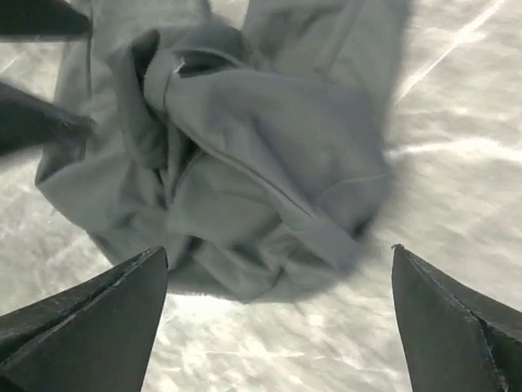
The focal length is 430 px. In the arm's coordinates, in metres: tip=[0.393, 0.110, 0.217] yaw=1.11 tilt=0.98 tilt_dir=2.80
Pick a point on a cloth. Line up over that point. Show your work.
Cloth: at (234, 154)
Going straight down, the gripper lands at: (322, 252)
Gap right in the image ~ -0.042 m
Gap up in the image ~ 0.054 m
Image right, in the arm's axes = (cos(yaw), sin(yaw)) = (cos(1.11), sin(1.11)) = (0.445, 0.896)
Image up, in the arm's axes = (-sin(yaw), cos(yaw)) = (-0.896, 0.445)
Move = gap right * image right + gap up * image up = -0.042 * (0.445, 0.896) + 0.054 * (-0.896, 0.445) = (-0.067, -0.014) m
Goal = tip + move = (0.393, 0.110) + (-0.067, -0.014) = (0.326, 0.096) m
Length of the move = sqrt((-0.067)**2 + (-0.014)**2) = 0.068 m
Already lined up (within 0.02 m)? 0.068 >= 0.02, so no
